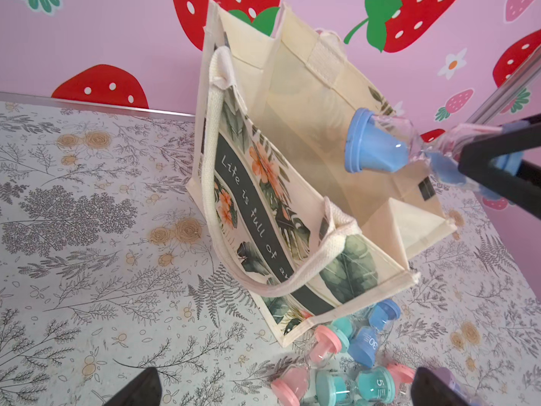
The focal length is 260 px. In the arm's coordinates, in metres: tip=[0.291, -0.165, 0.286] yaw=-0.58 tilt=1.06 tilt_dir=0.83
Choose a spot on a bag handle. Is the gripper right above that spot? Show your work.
Bag handle: pixel (343, 227)
Spot straight below the gripper: (228, 396)
Error right in the image ≈ 0.048 m
Error up in the image ≈ 0.090 m
Image right, in the arm's axes = (cos(yaw), sin(yaw)) = (cos(-0.58), sin(-0.58)) = (0.836, -0.548)
Image up, in the arm's axes = (-sin(yaw), cos(yaw)) = (0.548, 0.836)
Move = error right × image right + error up × image up = 0.048 × (0.836, -0.548) + 0.090 × (0.548, 0.836) = (0.089, 0.049) m
Goal = tip + move = (0.291, -0.165) + (0.089, 0.049) = (0.380, -0.116) m
Distance to move = √(0.089² + 0.049²) = 0.102 m
Lined up (within 0.02 m)? 0.102 ≥ 0.02, so no
